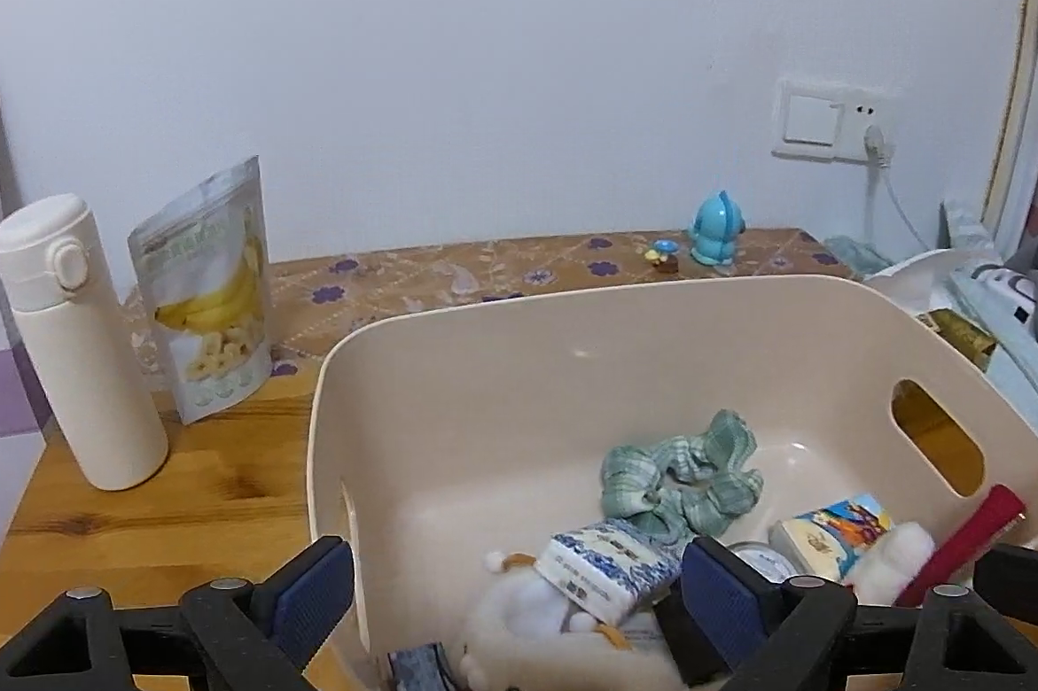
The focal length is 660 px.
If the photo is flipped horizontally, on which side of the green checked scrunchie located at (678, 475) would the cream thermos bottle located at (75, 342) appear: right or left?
Right.
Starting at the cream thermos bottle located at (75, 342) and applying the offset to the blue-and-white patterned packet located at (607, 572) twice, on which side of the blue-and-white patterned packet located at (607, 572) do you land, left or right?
Right.
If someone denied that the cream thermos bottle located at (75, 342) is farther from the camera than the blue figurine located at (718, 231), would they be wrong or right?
Right.
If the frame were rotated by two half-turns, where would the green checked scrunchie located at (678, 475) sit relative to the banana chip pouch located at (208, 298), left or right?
Right.
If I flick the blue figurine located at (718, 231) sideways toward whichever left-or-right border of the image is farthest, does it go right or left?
Left.
